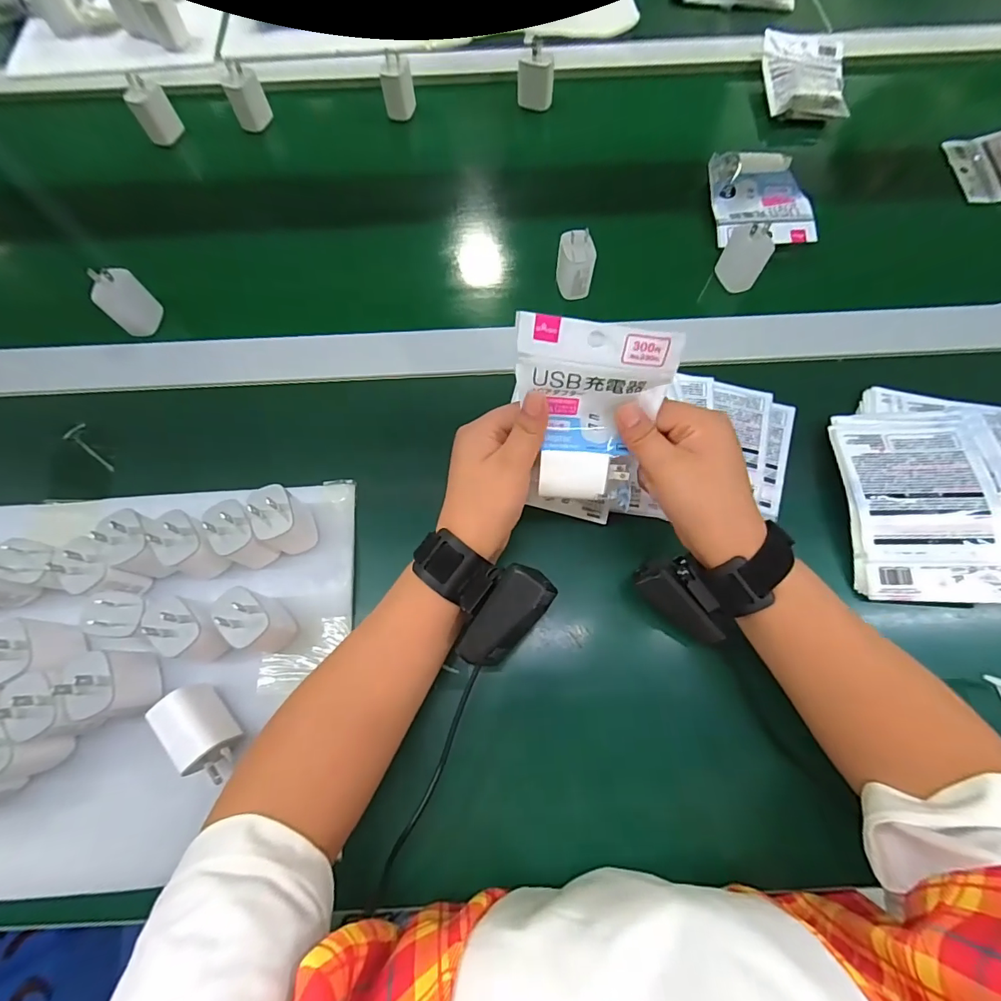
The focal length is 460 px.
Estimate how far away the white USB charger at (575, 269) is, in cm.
45.7
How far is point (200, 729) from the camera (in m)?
0.293
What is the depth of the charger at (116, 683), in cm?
31.8
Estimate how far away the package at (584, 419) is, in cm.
30.4
